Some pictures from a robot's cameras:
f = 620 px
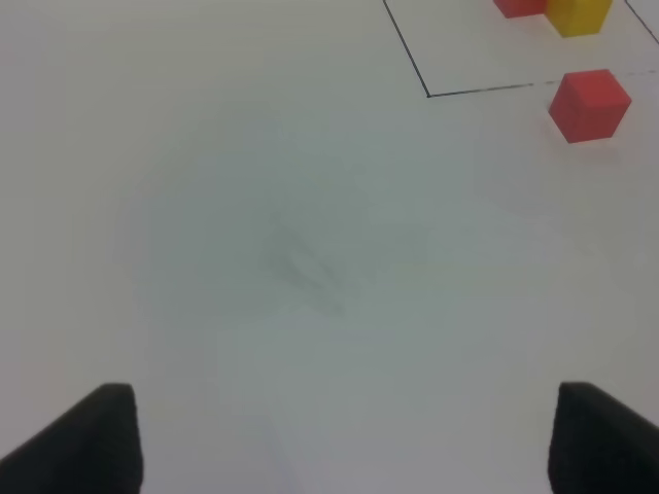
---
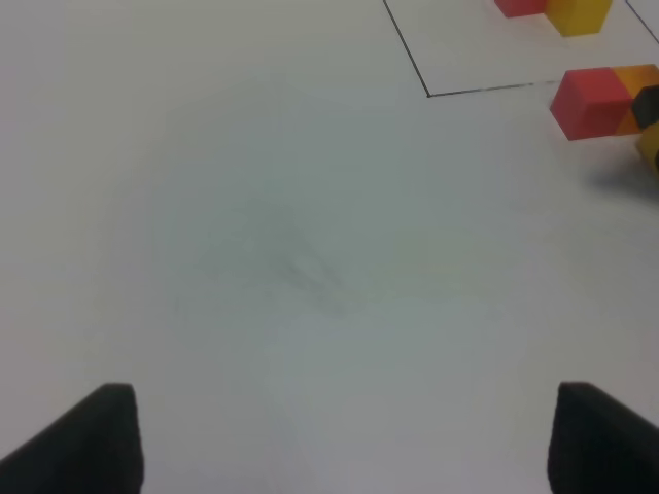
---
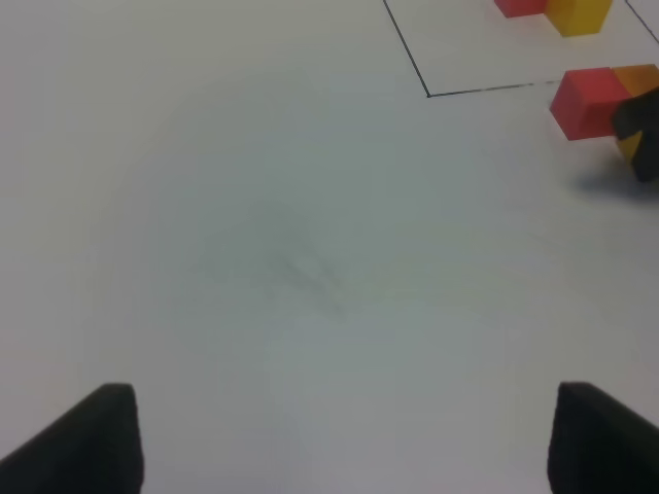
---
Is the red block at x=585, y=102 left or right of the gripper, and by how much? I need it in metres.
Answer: It comes to 0.15 m right.
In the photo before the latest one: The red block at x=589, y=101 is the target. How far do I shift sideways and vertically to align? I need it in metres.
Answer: Shift it 0.15 m right and 0.01 m up.
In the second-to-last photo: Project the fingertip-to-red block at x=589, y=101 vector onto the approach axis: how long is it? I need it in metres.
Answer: Around 0.29 m to go.
